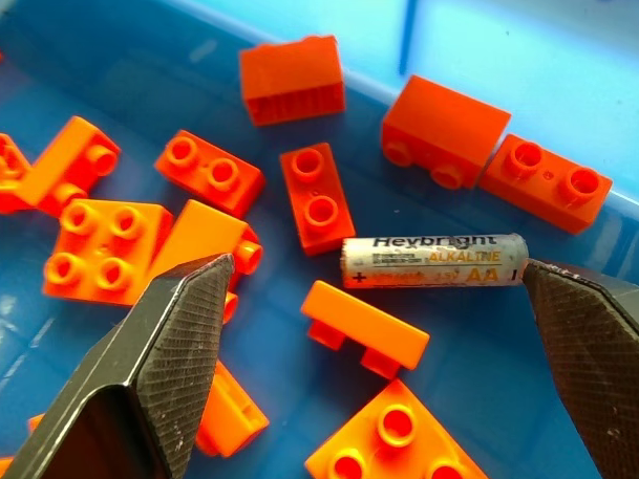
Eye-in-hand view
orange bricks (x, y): [318, 196]
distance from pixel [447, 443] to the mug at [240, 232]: Not in the image
